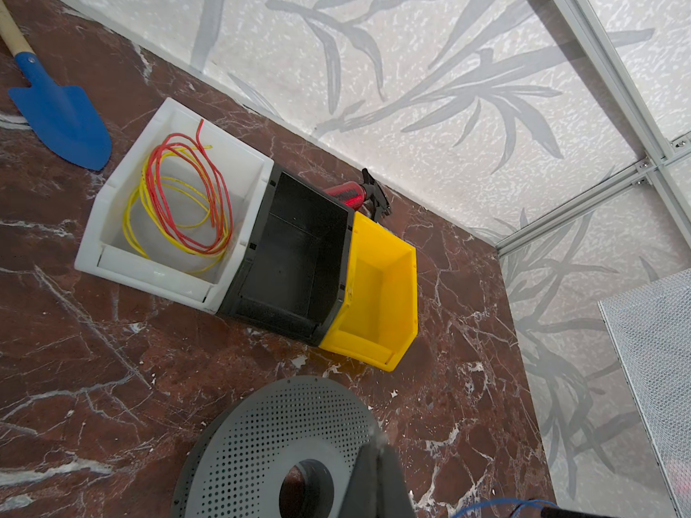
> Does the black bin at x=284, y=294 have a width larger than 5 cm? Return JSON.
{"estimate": true}
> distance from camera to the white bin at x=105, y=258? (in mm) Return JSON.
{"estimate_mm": 287}
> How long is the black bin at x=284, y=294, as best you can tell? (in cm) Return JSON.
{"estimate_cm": 18}
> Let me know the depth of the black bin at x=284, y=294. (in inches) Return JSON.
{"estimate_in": 17}
